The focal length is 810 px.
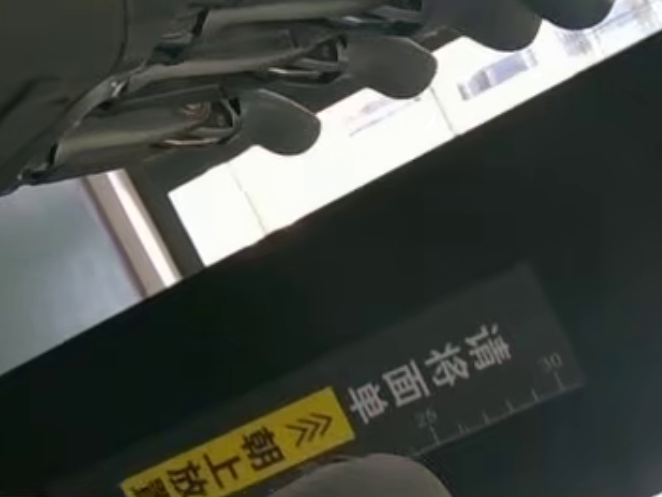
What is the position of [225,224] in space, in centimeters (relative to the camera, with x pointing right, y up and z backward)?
(-24.9, 5.7, -196.9)

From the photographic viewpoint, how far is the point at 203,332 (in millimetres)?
289

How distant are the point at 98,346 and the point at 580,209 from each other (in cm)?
17.7

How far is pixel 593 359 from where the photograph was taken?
261 millimetres

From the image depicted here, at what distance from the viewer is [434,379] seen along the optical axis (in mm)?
273

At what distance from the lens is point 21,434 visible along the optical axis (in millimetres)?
305

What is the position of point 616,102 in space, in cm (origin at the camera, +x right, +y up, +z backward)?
(9.1, 4.7, -25.5)

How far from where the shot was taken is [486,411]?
0.886 feet

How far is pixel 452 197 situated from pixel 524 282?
0.037m

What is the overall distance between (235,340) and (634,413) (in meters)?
0.139

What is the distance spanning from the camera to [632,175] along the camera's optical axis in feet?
0.837

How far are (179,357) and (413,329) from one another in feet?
0.278

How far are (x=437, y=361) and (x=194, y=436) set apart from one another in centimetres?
9.2

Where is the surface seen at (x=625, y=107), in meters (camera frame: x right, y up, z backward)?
(0.094, 0.045, -0.255)

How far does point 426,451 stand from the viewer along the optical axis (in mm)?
276

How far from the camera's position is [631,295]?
25.8 centimetres

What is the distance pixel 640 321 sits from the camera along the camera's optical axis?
25.7cm

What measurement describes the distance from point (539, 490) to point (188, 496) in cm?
12.5
